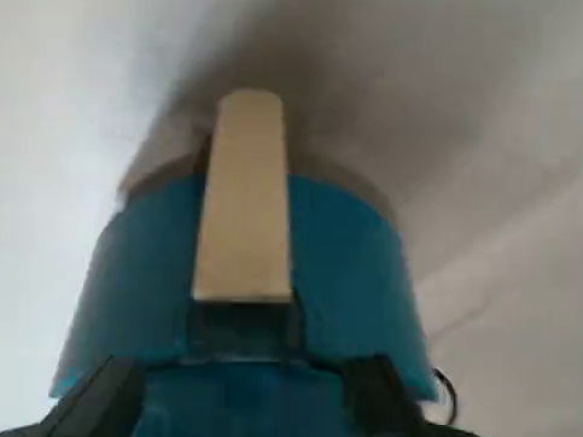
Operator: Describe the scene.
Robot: A teal, curved object fills the lower middle of the view, with a long tan piece like a wooden block or handle lying along its centre. Dark gripper parts show at the bottom edge, and a thin dark loop like a wire sticks out at the lower right. Behind it all is a pale, shadowed surface.
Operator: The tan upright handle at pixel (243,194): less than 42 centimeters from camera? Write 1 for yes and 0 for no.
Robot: 1
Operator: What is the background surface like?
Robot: It is a plain, pale whitish-grey surface with soft shadows on it.
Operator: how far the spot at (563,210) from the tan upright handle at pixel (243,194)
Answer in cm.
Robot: It comes to 25.4 centimeters.
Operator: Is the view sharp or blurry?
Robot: The view is blurry.
